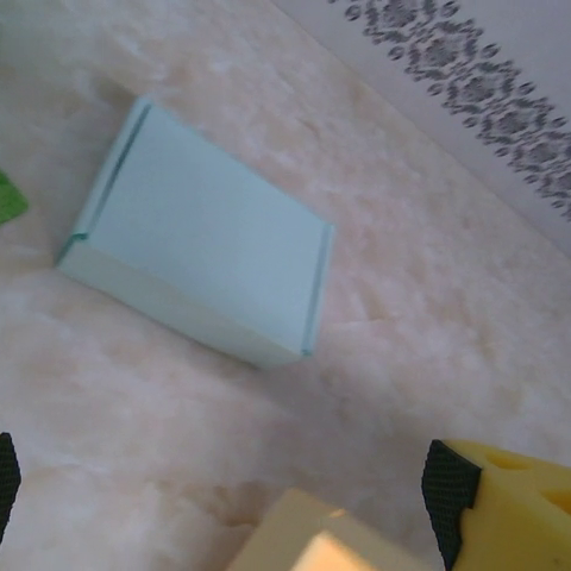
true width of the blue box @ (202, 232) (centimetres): 15
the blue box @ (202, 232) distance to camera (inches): 10
